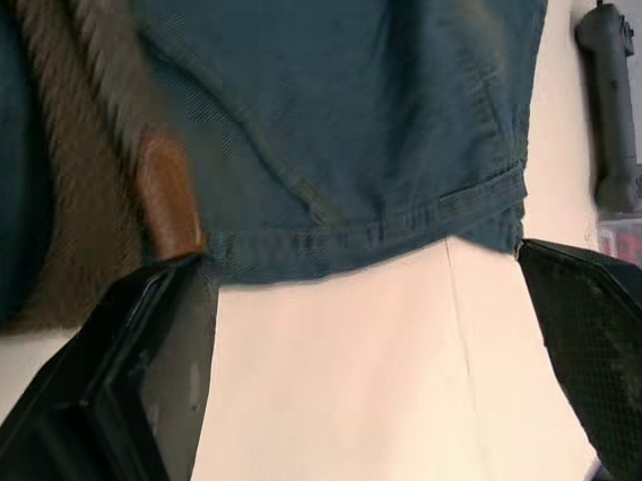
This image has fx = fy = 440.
Input: I wonder if pixel (197, 97) is further away from the camera than pixel (163, 316).
A: Yes
B: No
Output: A
Input: Depth check: which is nearer the camera, pixel (182, 122) or pixel (372, 150)?
A: pixel (372, 150)
B: pixel (182, 122)
Output: B
Input: Nearer to camera: pixel (208, 2), or pixel (326, 277)?
A: pixel (326, 277)
B: pixel (208, 2)
Output: B
Input: Find the depth of pixel (416, 251).
A: 136 mm
B: 269 mm
Output: B
Input: Quick check: how far is pixel (197, 97) from pixel (182, 122)?
Output: 14 mm
